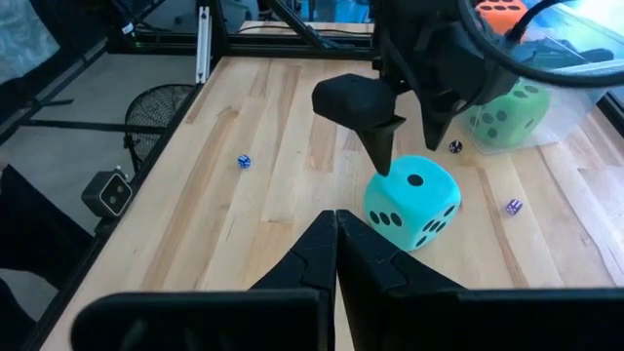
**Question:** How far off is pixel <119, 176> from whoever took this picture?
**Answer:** 41.3 cm

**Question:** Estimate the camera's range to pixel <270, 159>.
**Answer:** 48.8 cm

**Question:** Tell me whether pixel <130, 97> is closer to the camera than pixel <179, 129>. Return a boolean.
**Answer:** false

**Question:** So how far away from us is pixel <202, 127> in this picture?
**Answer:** 54.6 cm

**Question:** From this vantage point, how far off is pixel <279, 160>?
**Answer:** 48.6 cm

